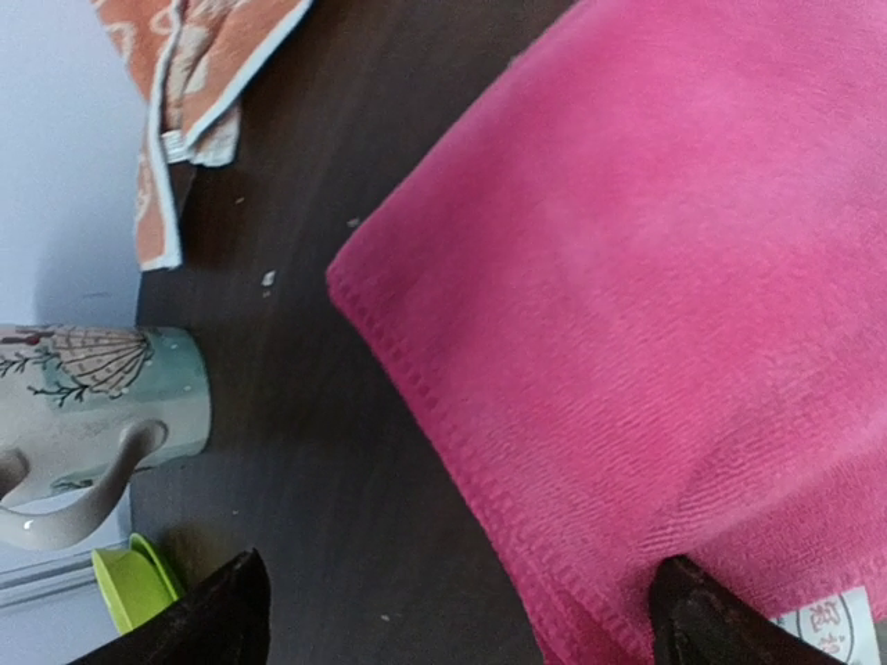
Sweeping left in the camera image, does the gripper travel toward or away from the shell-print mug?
Toward.
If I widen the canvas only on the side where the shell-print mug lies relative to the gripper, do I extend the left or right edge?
Left.
